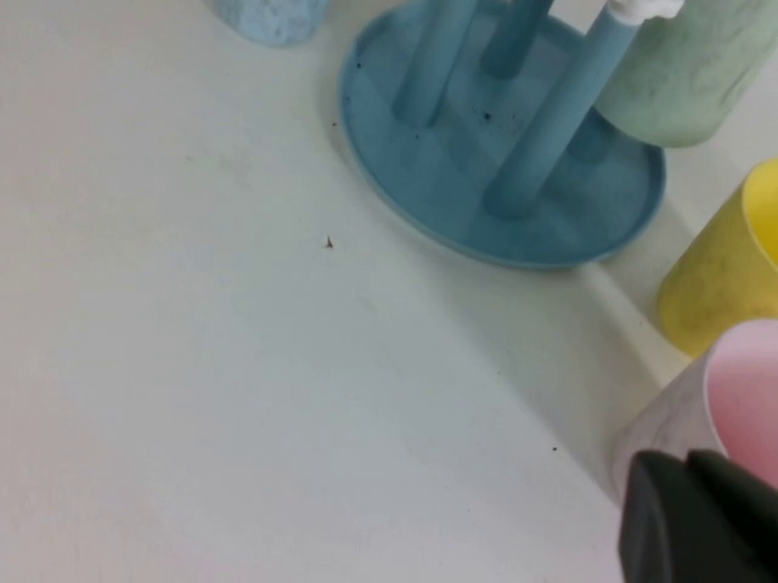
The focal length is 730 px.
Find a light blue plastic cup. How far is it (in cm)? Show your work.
Pixel: (276, 23)
Edge pixels: (226, 23), (320, 23)
Span in pixels = 320 - 226 = 94 px
Physical span ≈ 4.8 cm
Distance = focal length * physical span / span in pixels = 730 * 4.8 / 94 = 37.3 cm
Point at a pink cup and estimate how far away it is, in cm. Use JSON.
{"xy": [720, 406], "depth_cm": 30.7}
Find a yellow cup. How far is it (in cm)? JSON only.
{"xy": [720, 286], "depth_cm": 31.0}
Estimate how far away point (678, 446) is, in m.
0.26
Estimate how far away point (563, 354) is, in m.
0.34
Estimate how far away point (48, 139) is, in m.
0.33
